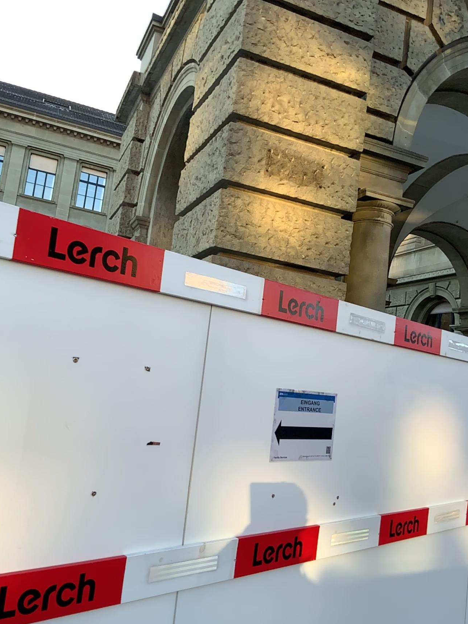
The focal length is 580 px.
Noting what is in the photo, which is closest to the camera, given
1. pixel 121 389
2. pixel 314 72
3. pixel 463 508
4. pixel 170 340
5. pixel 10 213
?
pixel 10 213

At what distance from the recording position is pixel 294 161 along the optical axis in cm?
448

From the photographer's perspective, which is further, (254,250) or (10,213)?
(254,250)

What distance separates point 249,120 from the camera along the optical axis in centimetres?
437

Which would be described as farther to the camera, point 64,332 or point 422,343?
point 422,343

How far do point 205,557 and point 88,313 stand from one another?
1.00 meters

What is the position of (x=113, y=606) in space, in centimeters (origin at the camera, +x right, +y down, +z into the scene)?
(-38, 93, 182)

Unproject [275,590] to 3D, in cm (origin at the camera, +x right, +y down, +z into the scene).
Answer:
(17, 115, 238)

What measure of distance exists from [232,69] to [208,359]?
3111mm

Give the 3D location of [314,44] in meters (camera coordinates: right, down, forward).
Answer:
(0.64, -2.14, 4.62)

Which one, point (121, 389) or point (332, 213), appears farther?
point (332, 213)

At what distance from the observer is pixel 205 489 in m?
2.12

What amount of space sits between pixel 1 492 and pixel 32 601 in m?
0.33

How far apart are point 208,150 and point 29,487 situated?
3520 mm

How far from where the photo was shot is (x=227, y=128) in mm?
4370

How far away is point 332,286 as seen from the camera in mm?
4612

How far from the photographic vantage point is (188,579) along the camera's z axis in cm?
205

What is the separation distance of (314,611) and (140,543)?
1088mm

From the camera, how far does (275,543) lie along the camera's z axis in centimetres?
235

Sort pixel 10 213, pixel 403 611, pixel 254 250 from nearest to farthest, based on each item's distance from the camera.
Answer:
pixel 10 213 → pixel 403 611 → pixel 254 250

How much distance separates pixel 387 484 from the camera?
298cm

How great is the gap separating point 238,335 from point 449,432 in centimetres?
189

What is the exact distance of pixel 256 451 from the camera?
7.56 feet
